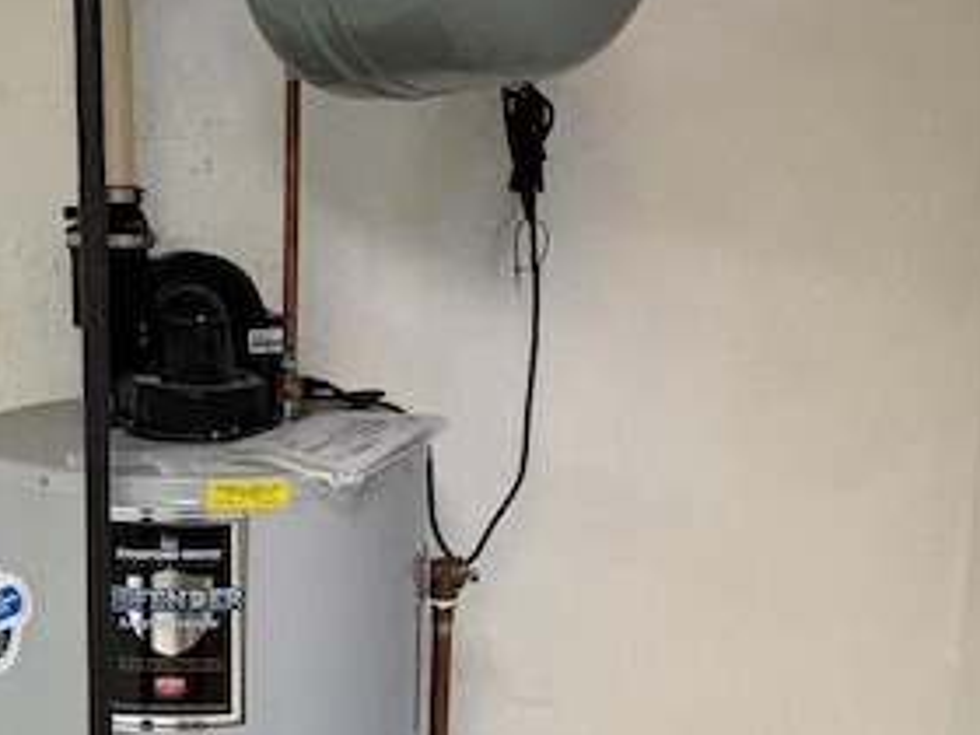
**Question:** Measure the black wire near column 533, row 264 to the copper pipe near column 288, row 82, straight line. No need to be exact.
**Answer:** approx. 0.4 metres

